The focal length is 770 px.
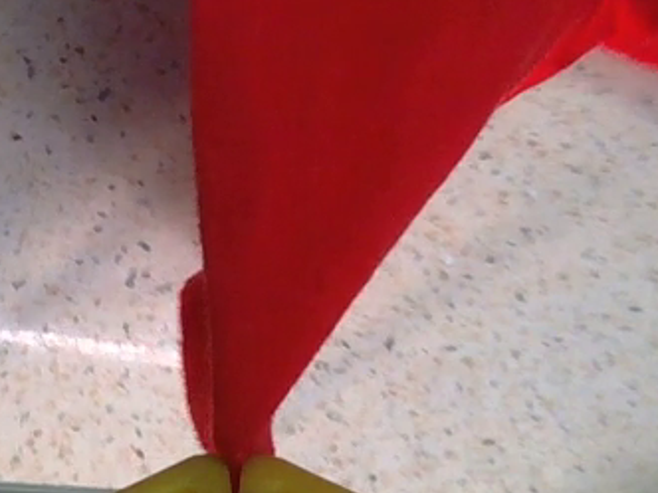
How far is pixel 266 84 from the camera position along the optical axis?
20.3 cm

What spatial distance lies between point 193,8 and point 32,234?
75 millimetres

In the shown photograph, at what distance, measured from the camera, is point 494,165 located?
276mm

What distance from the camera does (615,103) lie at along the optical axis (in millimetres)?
297

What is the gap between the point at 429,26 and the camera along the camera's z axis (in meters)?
0.224

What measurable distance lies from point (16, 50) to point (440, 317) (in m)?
0.172

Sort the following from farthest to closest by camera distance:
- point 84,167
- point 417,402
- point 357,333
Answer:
point 417,402 → point 357,333 → point 84,167

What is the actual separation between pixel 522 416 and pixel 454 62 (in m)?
0.161

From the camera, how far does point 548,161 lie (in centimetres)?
28.9

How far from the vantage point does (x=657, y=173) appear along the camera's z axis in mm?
321

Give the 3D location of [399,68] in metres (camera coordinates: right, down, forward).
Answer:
(0.019, -0.050, 0.220)

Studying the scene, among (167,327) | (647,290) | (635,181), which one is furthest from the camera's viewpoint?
(647,290)

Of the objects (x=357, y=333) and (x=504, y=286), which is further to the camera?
(x=504, y=286)

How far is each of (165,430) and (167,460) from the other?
1.1 centimetres

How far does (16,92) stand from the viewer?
18.6 centimetres

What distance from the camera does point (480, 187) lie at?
27.6 cm

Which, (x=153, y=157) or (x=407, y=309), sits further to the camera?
(x=407, y=309)

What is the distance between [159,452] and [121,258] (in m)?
0.067

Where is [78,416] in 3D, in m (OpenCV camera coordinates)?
(-0.074, 0.051, 0.223)

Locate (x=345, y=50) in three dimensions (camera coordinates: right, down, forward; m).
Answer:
(0.004, -0.054, 0.213)

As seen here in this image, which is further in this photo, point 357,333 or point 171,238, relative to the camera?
point 357,333

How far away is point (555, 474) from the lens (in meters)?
0.348
